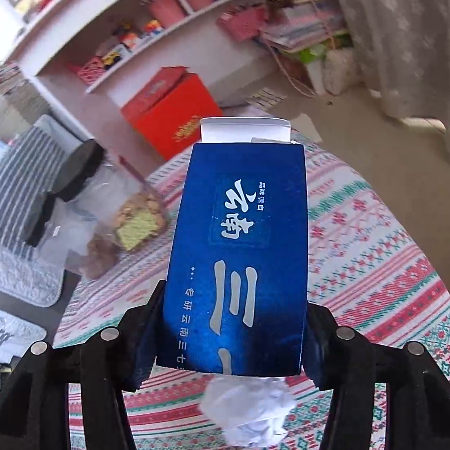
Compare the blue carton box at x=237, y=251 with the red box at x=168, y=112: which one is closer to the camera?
the blue carton box

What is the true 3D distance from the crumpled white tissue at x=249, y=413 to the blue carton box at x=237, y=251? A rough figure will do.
13 centimetres

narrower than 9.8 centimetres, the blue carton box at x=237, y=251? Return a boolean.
true

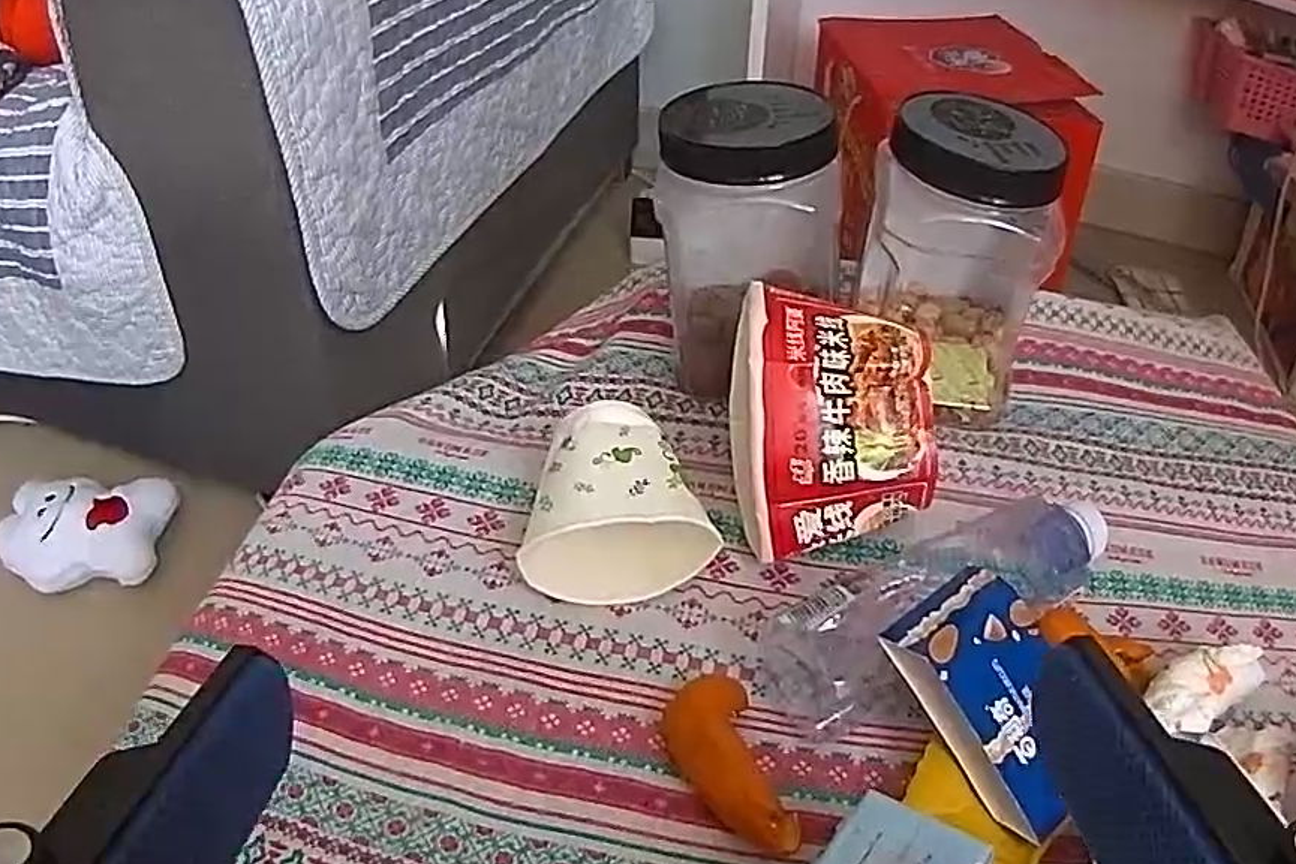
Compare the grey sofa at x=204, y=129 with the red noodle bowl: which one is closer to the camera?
the red noodle bowl

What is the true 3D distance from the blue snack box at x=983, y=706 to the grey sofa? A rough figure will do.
55 centimetres

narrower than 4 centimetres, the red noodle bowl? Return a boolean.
false

